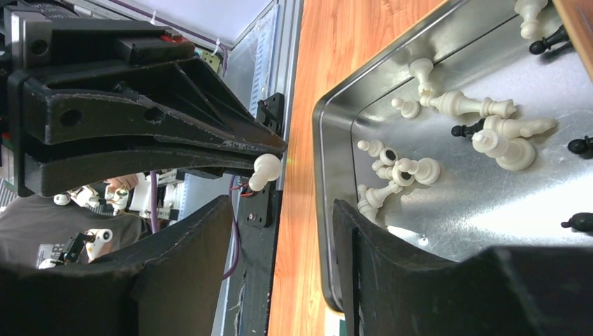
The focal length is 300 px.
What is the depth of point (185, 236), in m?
0.091
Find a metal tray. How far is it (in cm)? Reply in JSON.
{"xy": [489, 206], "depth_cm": 19.0}
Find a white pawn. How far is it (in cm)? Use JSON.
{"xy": [513, 152], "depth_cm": 17.2}
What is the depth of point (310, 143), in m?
0.373
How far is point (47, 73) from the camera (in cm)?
11.4
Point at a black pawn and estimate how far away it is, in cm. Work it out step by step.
Location: (460, 131)
Endpoints: (452, 133), (482, 125)
Span in pixels = √((482 - 452)² + (133 - 125)²) = 31 px
Physical span ≈ 1.9 cm
Distance from the camera = focal length · physical span / span in pixels = 300 · 1.9 / 31 = 18.4 cm
